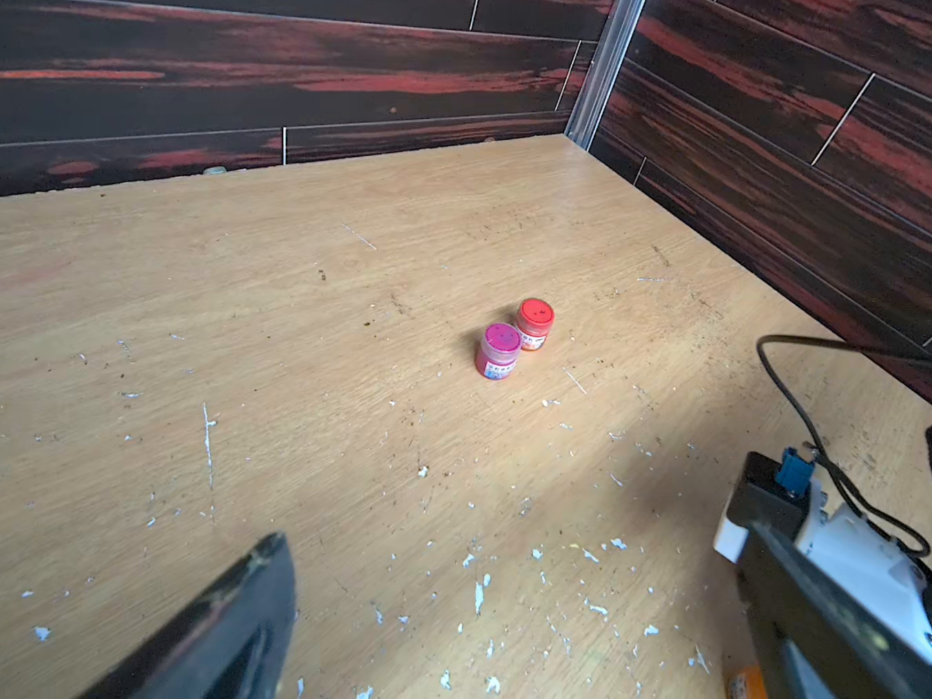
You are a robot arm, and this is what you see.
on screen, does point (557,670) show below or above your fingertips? Below.
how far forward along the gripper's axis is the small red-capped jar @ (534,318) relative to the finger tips 29.1 centimeters.
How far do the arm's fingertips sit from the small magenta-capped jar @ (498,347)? 27.4 centimeters.
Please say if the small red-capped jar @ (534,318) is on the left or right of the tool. Right.
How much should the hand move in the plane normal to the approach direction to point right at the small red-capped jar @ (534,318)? Right 2.0 centimeters, down 11.6 centimeters.
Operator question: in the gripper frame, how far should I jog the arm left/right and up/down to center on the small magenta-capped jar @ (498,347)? Left 1.1 centimeters, down 11.6 centimeters.
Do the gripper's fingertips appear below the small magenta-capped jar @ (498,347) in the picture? Yes.
